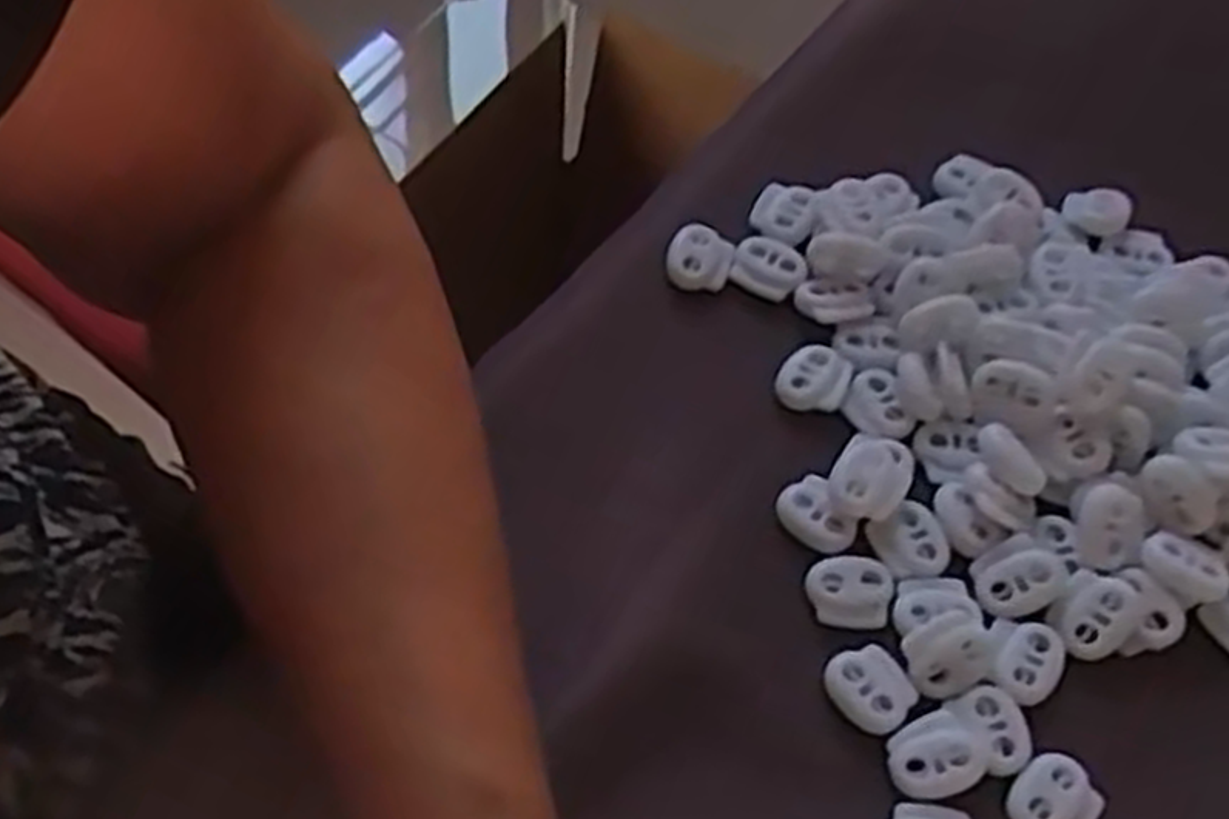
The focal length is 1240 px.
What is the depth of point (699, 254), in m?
0.371
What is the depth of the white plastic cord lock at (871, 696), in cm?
31.0
